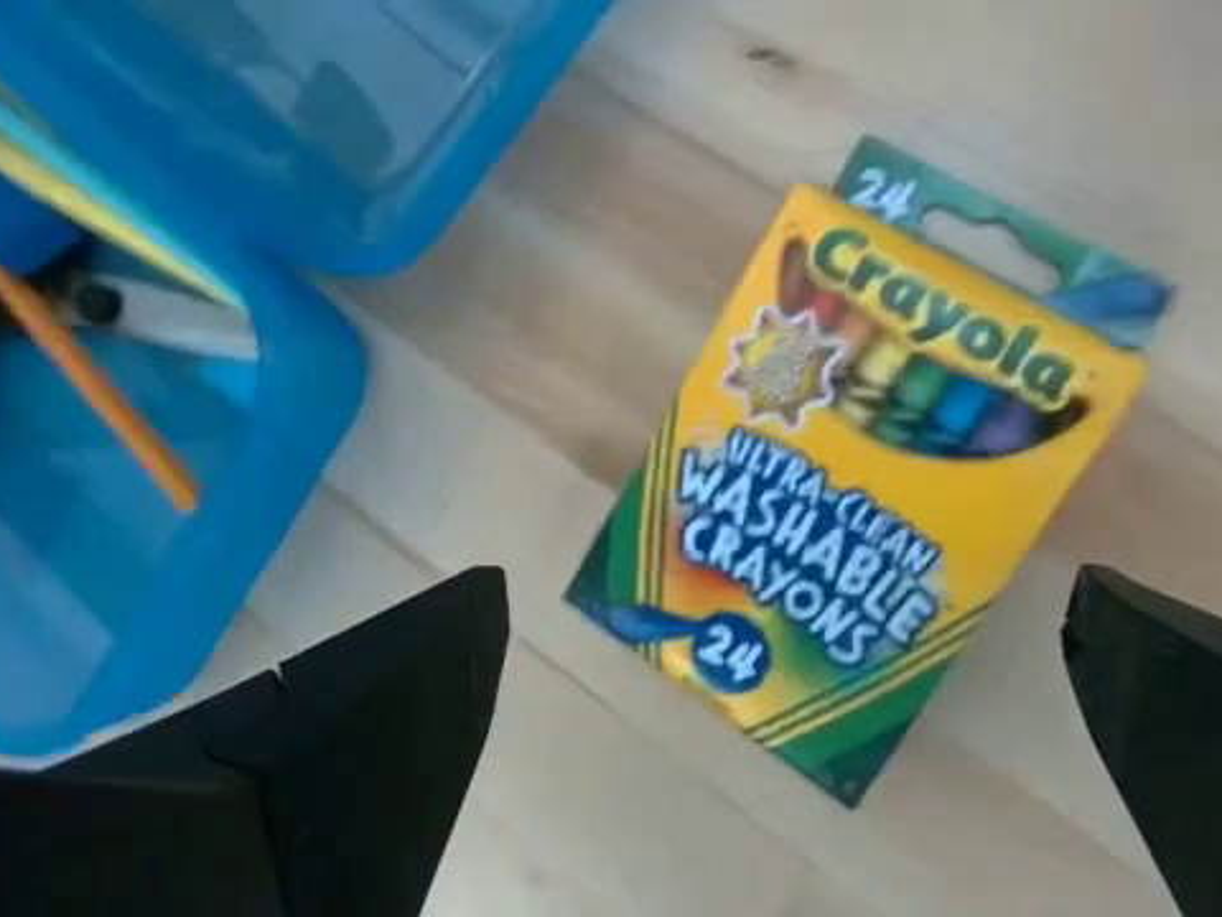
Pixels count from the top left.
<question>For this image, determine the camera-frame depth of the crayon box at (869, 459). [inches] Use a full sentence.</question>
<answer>The range from the camera to the crayon box at (869, 459) is 5.9 in.</answer>
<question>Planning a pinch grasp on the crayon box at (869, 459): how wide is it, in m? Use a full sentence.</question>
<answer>From the image, the width of the crayon box at (869, 459) is estimated at 0.070 m.</answer>
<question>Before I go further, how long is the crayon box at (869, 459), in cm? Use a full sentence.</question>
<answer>The actual length of the crayon box at (869, 459) is close to 11.9 cm.</answer>
